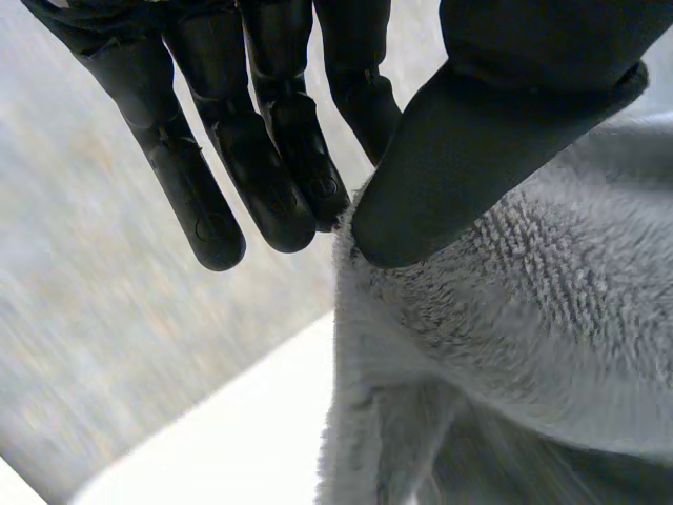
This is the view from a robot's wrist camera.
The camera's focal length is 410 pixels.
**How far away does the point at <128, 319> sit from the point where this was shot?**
59.6 cm

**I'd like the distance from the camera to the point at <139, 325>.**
60.2 cm

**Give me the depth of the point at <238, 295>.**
65.3 cm

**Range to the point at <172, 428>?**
62.3 cm

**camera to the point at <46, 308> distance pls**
55.6 cm

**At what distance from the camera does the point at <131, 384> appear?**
60.7 cm

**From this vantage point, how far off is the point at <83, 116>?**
54.7 cm

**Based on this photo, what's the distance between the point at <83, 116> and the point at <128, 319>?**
28.6 cm

